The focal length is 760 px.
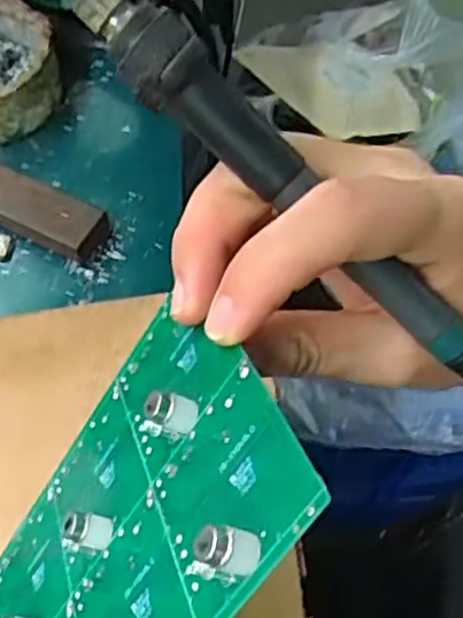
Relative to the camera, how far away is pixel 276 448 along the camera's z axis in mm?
163

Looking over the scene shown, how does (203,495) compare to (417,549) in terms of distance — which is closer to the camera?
(203,495)

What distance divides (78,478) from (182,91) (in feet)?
0.401

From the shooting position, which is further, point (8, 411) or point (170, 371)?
point (8, 411)

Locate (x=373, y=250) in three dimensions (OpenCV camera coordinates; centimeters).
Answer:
(3.5, -1.4, 18.9)

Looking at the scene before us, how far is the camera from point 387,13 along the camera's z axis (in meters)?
0.852

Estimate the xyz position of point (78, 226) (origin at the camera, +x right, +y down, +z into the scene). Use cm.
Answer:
(-8.5, -4.4, 42.6)

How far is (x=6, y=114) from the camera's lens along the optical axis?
468 millimetres

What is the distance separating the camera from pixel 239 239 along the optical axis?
0.209 m

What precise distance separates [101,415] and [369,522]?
376 mm

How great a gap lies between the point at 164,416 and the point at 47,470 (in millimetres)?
171

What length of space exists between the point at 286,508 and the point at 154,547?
5.0cm

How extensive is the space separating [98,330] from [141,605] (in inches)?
8.64

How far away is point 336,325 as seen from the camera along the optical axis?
0.214m

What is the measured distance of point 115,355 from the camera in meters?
0.383

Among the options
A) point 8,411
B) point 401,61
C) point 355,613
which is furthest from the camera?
point 401,61

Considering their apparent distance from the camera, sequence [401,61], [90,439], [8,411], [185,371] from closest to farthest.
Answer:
[185,371] → [90,439] → [8,411] → [401,61]

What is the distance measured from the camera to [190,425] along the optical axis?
0.194 m

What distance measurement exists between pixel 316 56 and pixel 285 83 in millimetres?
42

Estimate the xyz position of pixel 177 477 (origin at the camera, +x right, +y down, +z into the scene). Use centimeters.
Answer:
(-1.4, 4.3, 19.1)

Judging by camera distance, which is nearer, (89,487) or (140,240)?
(89,487)

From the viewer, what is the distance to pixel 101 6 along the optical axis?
7.30 inches

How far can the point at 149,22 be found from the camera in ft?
0.605
